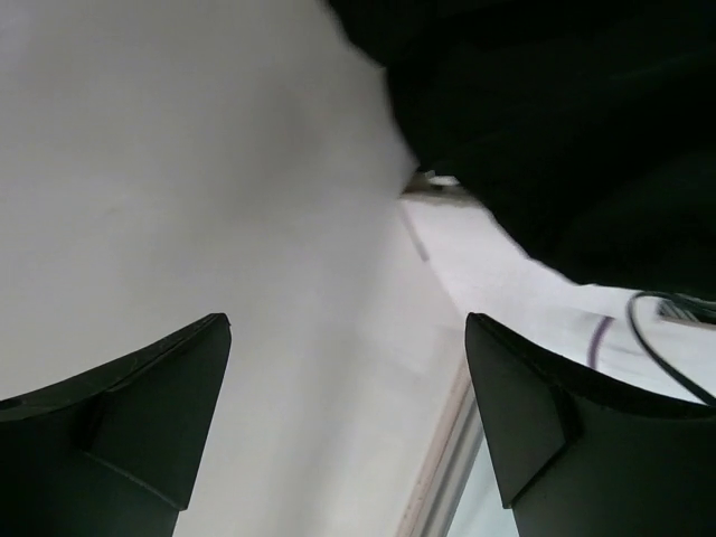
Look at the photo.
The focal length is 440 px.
- In this image, is pixel [30, 113] over 30 cm away from the camera? Format: JSON
- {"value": false}
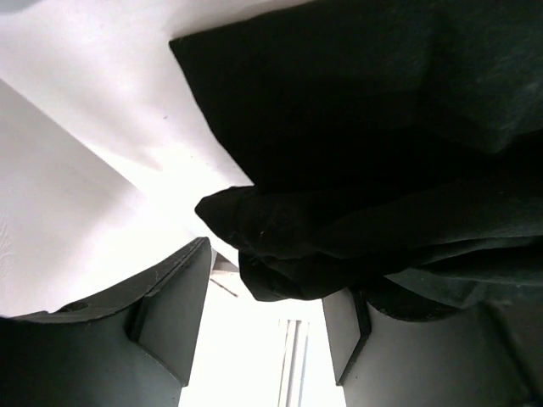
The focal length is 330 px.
- In this image, is pixel [226, 236] over 20 cm away from the camera? Format: JSON
- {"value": false}
